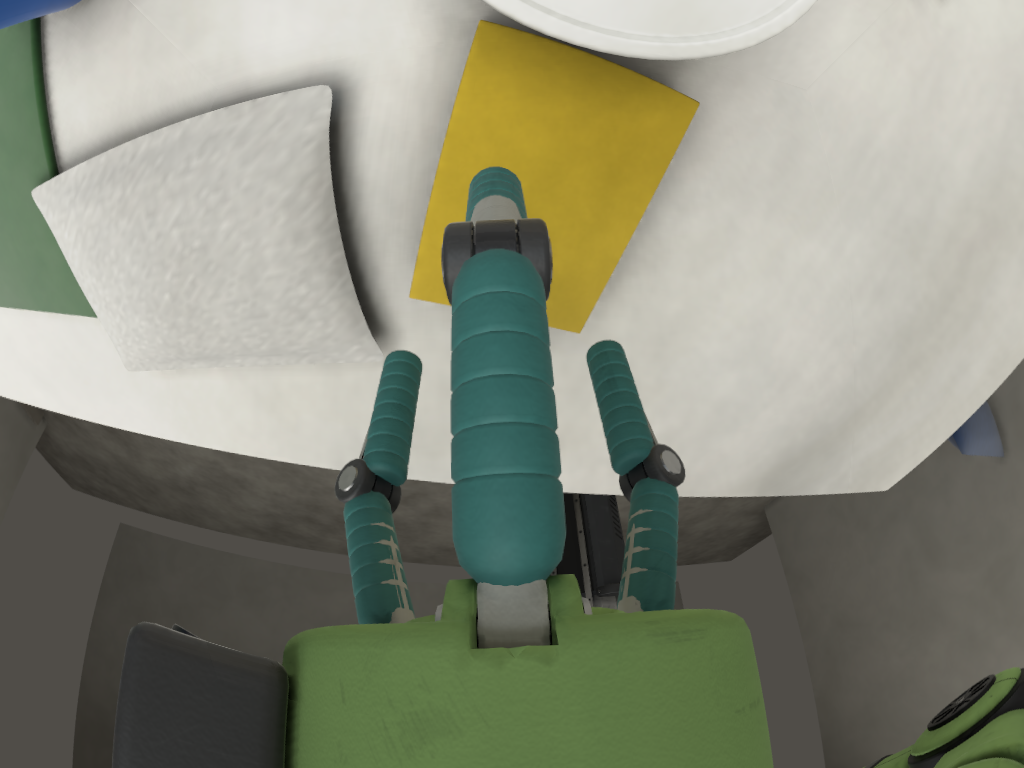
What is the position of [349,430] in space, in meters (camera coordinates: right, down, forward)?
(-0.129, 0.037, 0.329)

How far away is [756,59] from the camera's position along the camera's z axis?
14.0cm

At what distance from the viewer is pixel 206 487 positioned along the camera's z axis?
6.907 ft

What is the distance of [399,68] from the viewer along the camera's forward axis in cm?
14.7

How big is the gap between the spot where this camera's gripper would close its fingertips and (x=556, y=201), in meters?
0.074

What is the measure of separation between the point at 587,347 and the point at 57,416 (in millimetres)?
3072

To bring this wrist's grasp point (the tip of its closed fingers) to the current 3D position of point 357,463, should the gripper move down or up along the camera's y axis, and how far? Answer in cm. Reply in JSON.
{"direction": "down", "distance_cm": 4.0}

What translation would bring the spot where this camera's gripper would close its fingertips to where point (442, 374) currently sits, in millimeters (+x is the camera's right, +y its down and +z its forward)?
(-43, 11, 156)

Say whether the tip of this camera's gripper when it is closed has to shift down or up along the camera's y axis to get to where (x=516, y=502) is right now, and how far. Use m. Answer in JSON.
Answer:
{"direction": "down", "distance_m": 0.030}

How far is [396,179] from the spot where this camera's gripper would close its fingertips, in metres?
0.110

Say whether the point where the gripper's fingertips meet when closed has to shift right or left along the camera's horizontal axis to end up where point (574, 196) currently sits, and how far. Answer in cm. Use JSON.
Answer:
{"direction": "right", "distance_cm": 2.9}

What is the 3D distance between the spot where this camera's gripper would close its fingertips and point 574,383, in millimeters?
175

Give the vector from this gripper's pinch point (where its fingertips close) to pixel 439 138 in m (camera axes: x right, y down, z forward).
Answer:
(-0.030, -0.094, 0.042)

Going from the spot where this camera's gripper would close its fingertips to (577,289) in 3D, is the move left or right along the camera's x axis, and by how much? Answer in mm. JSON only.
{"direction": "right", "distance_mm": 34}

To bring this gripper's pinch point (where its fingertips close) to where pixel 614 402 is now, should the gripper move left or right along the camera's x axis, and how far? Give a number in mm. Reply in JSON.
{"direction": "right", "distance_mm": 34}

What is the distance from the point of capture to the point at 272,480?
2.023 m

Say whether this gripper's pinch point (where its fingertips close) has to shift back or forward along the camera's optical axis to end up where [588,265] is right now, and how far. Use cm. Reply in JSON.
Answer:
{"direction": "forward", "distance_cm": 6.3}

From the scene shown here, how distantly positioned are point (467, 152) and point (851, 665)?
287.9cm

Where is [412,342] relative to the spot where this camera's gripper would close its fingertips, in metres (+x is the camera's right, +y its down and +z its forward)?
(-0.059, -0.009, 0.133)

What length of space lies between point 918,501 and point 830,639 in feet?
3.166
